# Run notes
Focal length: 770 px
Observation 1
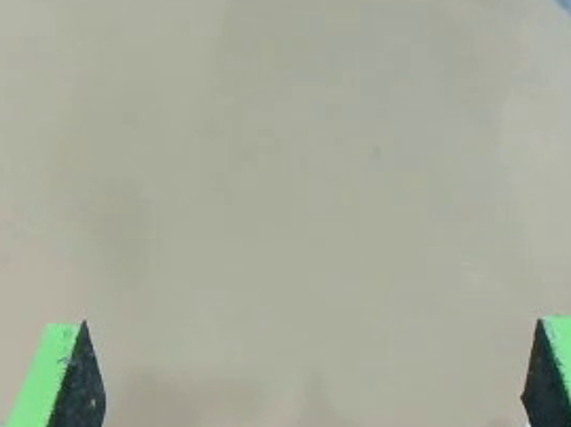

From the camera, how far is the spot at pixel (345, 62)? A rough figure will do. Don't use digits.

five hundred twenty-seven millimetres

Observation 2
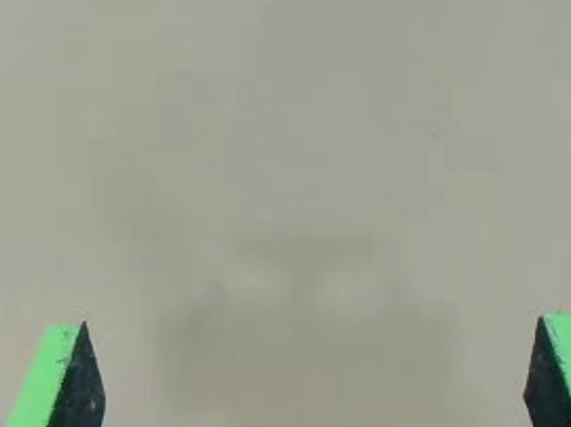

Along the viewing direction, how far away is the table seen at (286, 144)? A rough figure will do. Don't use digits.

four hundred fifty-nine millimetres

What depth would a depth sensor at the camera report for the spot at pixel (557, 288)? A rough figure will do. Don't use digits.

four hundred forty-nine millimetres

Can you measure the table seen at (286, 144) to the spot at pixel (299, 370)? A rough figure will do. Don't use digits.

one hundred thirty-five millimetres

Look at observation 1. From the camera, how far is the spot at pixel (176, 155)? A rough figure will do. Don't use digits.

four hundred ninety-two millimetres

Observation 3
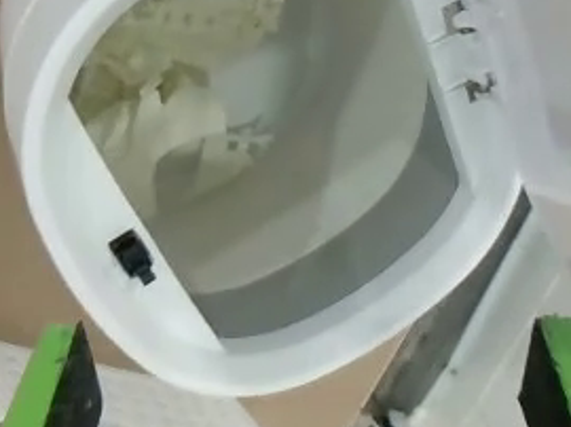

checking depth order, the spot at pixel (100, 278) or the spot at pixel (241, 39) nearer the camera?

the spot at pixel (100, 278)

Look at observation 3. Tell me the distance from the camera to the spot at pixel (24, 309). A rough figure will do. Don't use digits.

three hundred twenty-five millimetres

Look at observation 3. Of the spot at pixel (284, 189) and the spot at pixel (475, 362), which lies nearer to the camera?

the spot at pixel (284, 189)

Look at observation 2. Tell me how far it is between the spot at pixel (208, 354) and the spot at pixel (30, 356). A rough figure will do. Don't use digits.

one hundred nine millimetres

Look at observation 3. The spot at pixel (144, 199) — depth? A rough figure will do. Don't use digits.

three hundred eight millimetres

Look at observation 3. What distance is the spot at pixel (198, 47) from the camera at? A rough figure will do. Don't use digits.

two hundred seventy-five millimetres

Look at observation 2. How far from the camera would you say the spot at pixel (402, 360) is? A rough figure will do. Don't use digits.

four hundred forty-five millimetres

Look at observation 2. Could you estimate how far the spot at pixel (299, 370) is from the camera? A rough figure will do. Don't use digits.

four hundred forty-four millimetres

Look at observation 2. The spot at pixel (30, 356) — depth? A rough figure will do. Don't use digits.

four hundred forty-five millimetres

